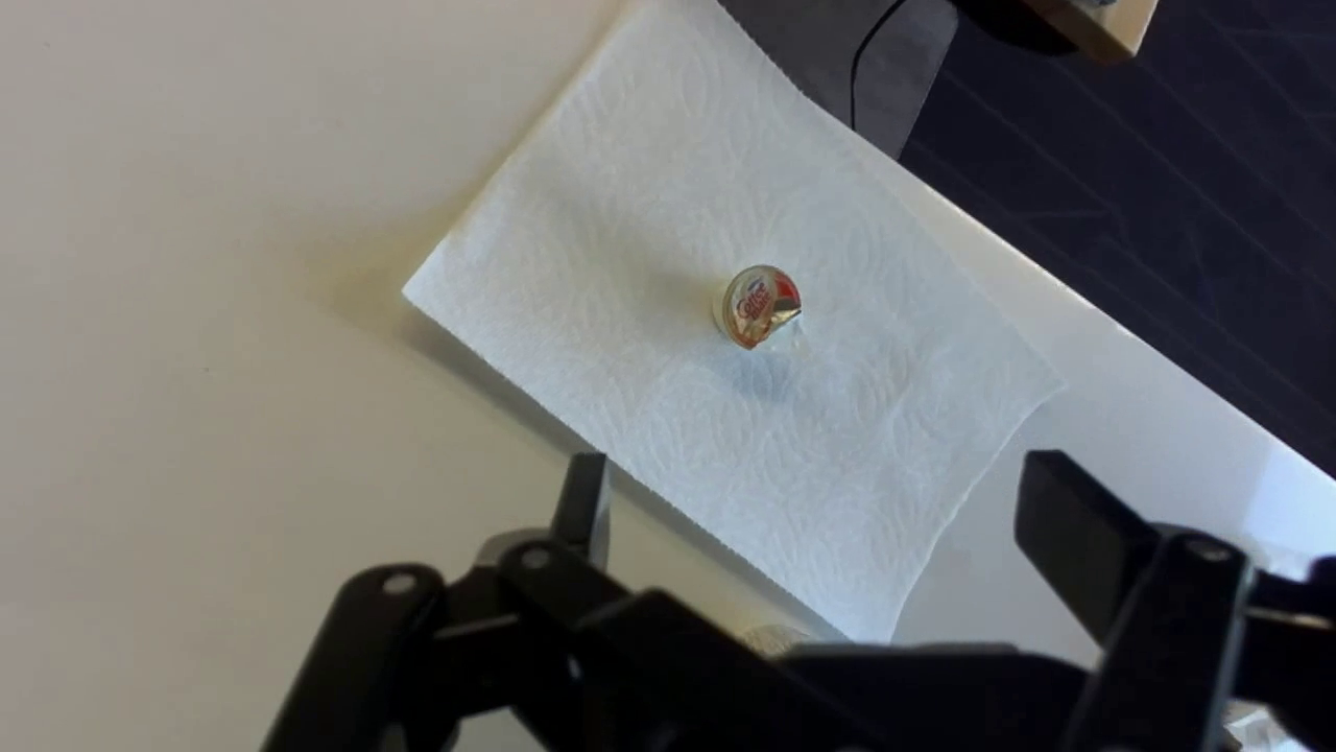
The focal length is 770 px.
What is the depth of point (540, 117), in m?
0.304
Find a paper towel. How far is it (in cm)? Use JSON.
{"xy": [668, 178], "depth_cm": 32.4}
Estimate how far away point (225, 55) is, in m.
0.264
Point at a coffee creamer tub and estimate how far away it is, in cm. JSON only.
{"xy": [759, 308], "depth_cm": 31.6}
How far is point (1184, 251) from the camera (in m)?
1.743
